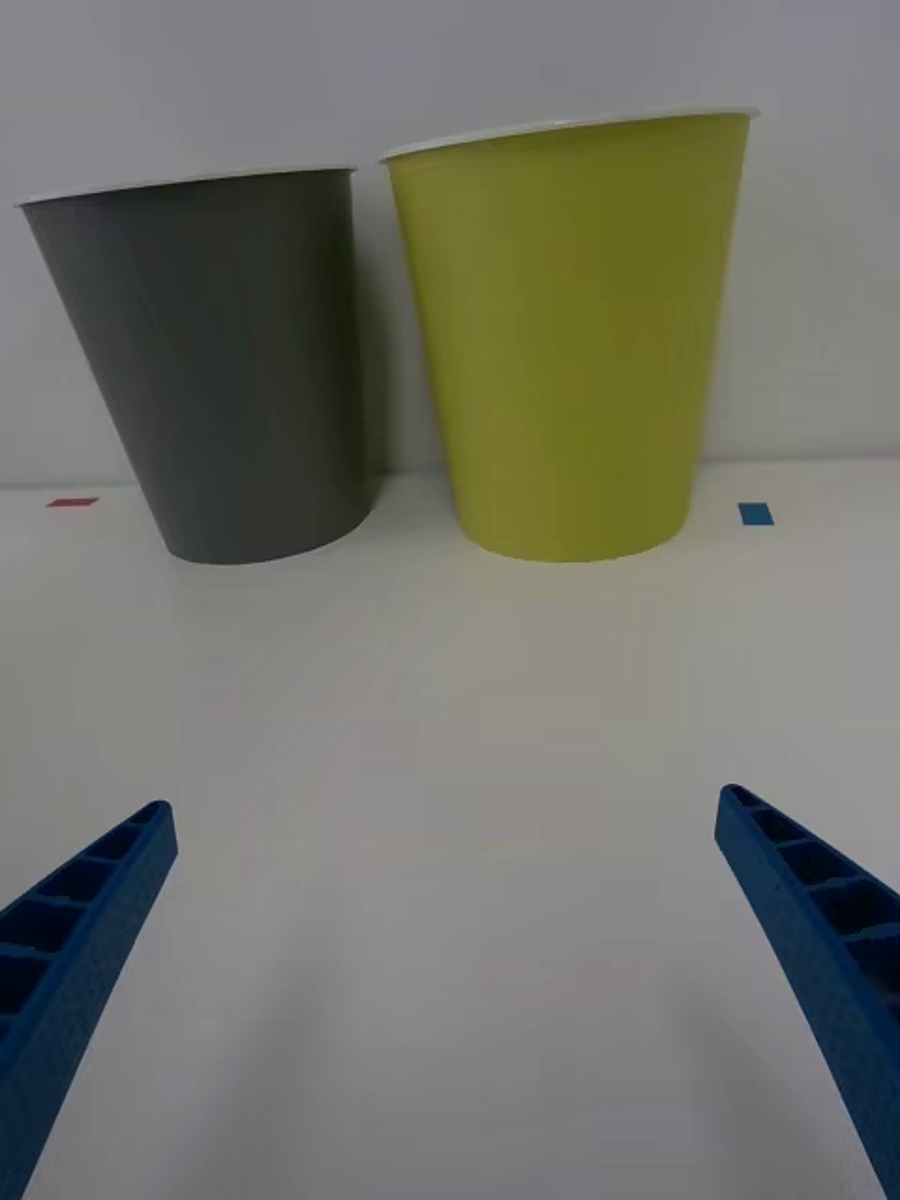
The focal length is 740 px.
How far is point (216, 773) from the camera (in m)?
0.32
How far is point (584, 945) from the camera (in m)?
0.23
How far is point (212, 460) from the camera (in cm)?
45.4
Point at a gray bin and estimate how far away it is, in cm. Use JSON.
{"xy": [225, 351], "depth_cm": 41.9}
